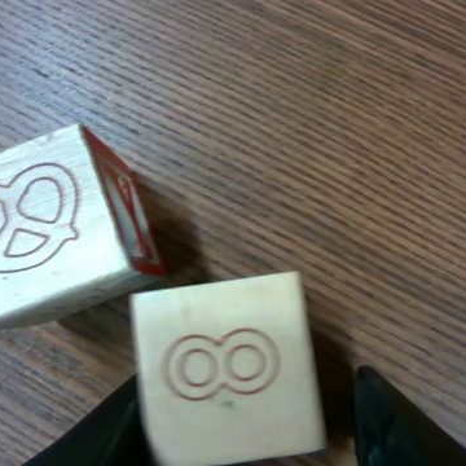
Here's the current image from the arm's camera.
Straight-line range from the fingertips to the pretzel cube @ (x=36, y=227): 5.7cm.
